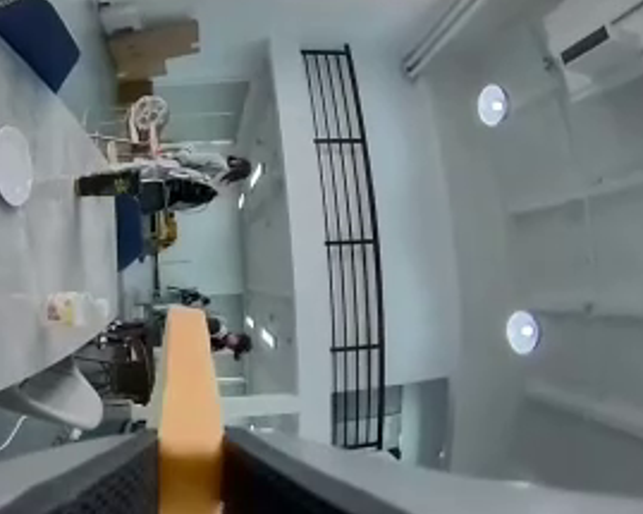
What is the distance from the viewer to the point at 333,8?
4.092 m

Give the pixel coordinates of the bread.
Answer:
[182,359]

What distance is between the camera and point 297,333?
15.264 ft

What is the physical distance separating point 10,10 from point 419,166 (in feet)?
18.679

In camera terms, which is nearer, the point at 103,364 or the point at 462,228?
the point at 103,364

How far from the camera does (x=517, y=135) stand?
15.874 feet

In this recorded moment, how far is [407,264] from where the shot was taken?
5.459 metres

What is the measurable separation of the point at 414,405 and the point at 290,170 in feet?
12.975

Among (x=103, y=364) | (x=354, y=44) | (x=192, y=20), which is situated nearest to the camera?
(x=103, y=364)

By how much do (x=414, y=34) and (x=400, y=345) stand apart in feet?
14.340

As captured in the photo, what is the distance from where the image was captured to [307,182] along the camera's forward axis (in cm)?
490.3

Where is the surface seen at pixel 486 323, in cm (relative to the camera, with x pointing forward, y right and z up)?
(537.9, 242.0, -95.0)

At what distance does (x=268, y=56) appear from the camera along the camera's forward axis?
4798mm

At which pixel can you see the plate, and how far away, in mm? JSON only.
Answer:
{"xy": [10, 168], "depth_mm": 474}

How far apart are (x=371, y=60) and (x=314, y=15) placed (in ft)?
4.991

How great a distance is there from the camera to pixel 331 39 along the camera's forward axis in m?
4.672

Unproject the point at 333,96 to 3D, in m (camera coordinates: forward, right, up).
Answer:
(5.165, 0.261, 2.326)

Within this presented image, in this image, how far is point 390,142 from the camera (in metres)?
5.475

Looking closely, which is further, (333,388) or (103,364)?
(333,388)
